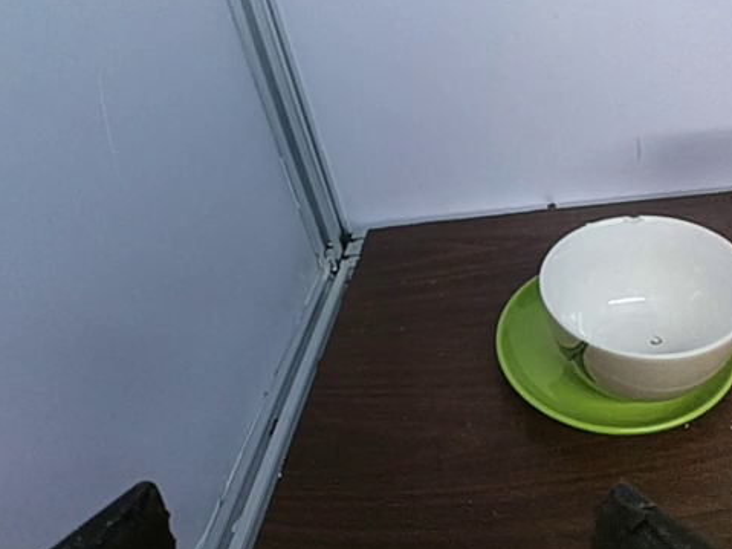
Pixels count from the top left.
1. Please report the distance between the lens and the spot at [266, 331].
0.404 metres
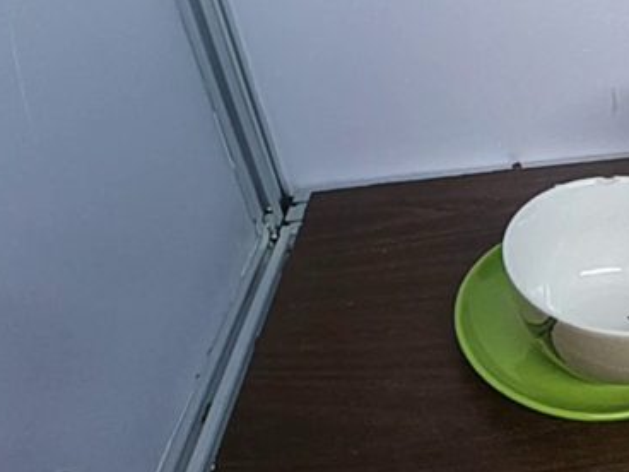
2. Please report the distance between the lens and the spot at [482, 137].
0.468 metres
